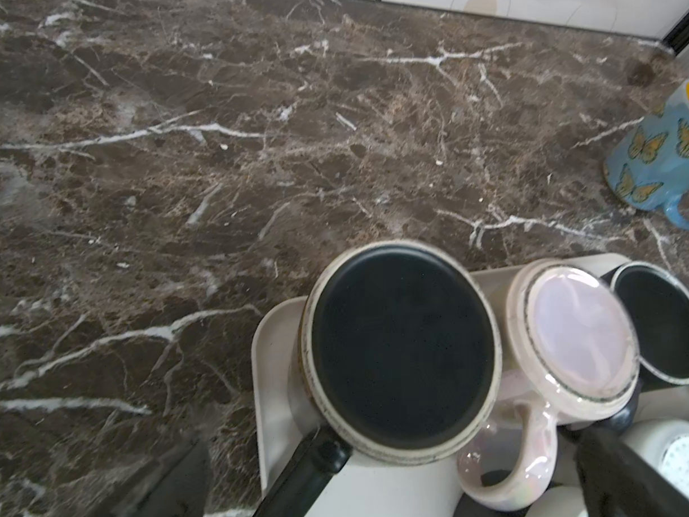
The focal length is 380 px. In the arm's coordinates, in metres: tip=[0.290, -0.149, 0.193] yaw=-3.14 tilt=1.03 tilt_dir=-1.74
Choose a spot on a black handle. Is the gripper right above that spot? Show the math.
Black handle: at (319, 455)
Where the gripper would land: (339, 470)
Offset right in the picture ≈ -0.009 m
Offset up in the picture ≈ 0.005 m
Picture right, in the arm's axes = (cos(yaw), sin(yaw)) = (cos(-3.14), sin(-3.14)) = (-1.000, -0.002)
Picture up, in the arm's axes = (-sin(yaw), cos(yaw)) = (0.002, -1.000)
Move = offset right * picture right + offset up * picture up = -0.009 * (-1.000, -0.002) + 0.005 * (0.002, -1.000) = (0.009, -0.005) m
Goal = tip + move = (0.290, -0.149) + (0.009, -0.005) = (0.299, -0.154) m
Distance to move = sqrt(0.009^2 + (-0.005)^2) = 0.010 m
Lined up (within 0.02 m)? 0.010 < 0.02, so yes
